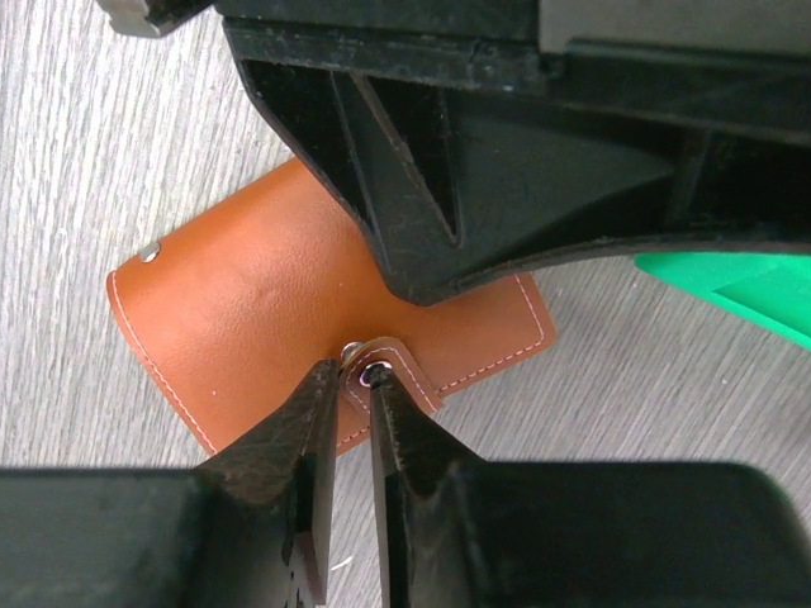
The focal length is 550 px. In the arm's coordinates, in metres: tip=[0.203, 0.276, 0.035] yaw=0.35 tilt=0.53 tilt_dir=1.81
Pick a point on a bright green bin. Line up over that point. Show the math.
Bright green bin: at (805, 297)
Spot straight below the gripper: (348, 340)
Gap right in the image ≈ 0.109 m
Gap up in the image ≈ 0.026 m
Image right, in the arm's axes = (cos(yaw), sin(yaw)) = (cos(0.35), sin(0.35)) = (0.939, 0.343)
Image up, in the arm's axes = (-sin(yaw), cos(yaw)) = (-0.343, 0.939)
Move = gap right × image right + gap up × image up = 0.109 × (0.939, 0.343) + 0.026 × (-0.343, 0.939) = (0.093, 0.062) m
New position = tip + move = (0.203, 0.276) + (0.093, 0.062) = (0.296, 0.338) m
Distance to move = √(0.093² + 0.062²) = 0.112 m
Already lined up (within 0.02 m)? 0.112 ≥ 0.02, so no
